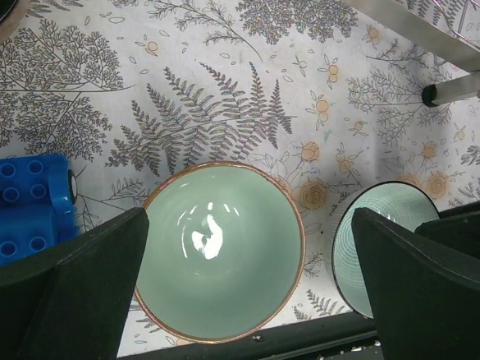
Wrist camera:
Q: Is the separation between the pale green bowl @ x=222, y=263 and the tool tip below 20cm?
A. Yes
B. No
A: A
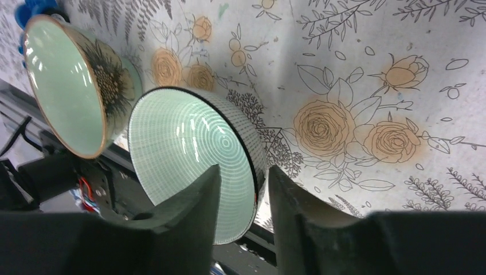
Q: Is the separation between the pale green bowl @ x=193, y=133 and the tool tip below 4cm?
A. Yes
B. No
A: B
